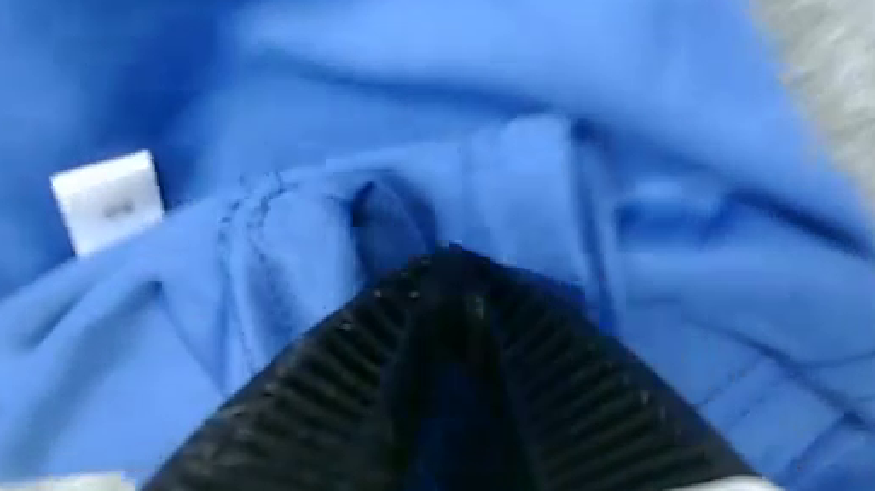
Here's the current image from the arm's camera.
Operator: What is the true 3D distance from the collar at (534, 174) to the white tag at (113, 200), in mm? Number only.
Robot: 73
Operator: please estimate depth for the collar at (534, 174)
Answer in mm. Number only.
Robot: 128
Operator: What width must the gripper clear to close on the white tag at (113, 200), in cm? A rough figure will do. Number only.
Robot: 2
